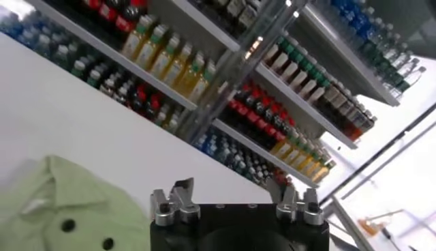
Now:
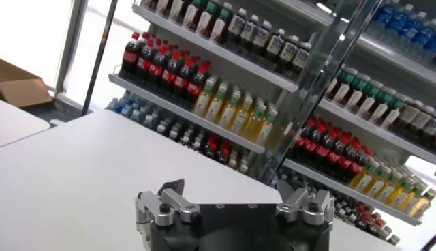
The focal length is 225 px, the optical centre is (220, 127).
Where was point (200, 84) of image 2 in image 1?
[132, 21]
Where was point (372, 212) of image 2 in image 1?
[286, 176]
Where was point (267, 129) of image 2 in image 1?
[202, 86]
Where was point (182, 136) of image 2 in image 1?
[107, 78]
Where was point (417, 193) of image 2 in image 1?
[321, 163]
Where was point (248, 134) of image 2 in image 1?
[182, 88]
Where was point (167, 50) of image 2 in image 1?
out of view
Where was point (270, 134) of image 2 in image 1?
[204, 91]
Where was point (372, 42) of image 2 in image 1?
[316, 16]
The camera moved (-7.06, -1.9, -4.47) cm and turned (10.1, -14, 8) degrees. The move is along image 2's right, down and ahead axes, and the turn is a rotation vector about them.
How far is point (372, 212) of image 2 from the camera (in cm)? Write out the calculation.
Match in image 1: (286, 176)
Lens distortion: small
With the camera's turn undone = (286, 176) rotated by (-10.1, 14, -8) degrees = (369, 213)
Disparity in x = 369 − 372 = -3 px, too small to triangulate
Estimated depth ≈ 137.6 cm
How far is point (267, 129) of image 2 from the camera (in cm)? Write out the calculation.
Match in image 1: (202, 86)
Lens distortion: small
With the camera's turn undone = (202, 86) rotated by (-10.1, 14, -8) degrees = (254, 125)
Disparity in x = 254 − 267 = -13 px
Pixels from centre = 254 − 220 = 34 px
Depth = (focal length × move right − pixels from centre × move ahead) ÷ disparity = (225 × (-7.06) − 34 × (-4.47)) ÷ (-13) = (-1588.5 − (-151.98)) ÷ (-13) = -1436.52 ÷ (-13) = 110.5 cm
